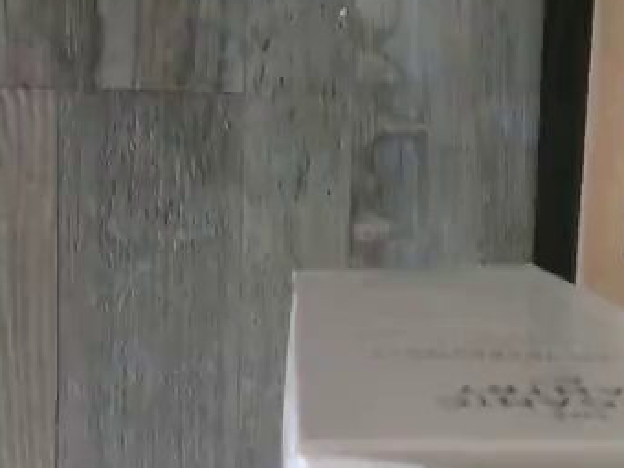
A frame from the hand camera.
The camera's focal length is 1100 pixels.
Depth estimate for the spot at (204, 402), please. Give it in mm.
Approximately 546 mm.
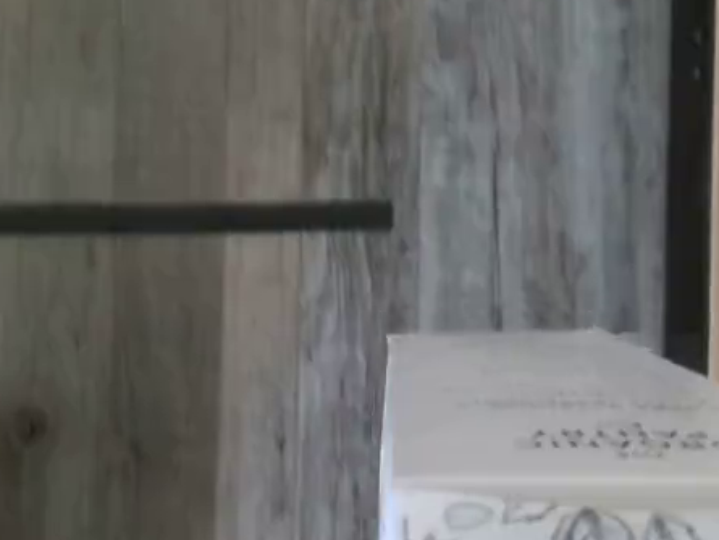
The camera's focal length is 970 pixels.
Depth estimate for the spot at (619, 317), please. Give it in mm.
Approximately 598 mm.
